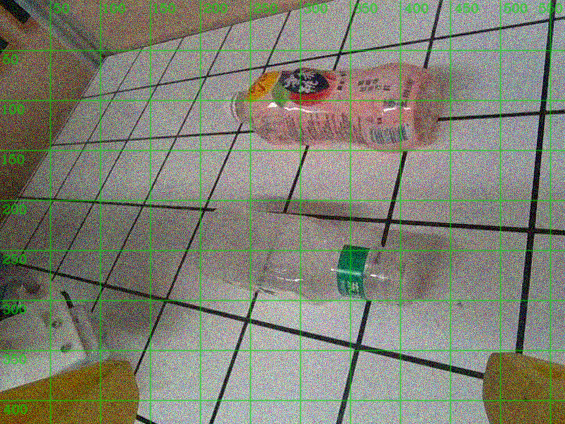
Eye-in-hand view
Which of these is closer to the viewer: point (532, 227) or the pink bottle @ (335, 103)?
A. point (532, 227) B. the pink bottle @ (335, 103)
A
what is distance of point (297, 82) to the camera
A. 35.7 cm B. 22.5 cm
A
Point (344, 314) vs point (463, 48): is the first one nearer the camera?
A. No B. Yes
B
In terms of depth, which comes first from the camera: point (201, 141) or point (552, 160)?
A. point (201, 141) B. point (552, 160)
B
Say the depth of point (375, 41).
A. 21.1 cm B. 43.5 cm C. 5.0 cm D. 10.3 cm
B
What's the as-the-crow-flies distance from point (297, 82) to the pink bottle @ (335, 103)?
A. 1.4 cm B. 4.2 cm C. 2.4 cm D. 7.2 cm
B
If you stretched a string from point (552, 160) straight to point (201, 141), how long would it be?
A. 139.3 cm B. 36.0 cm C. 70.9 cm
B
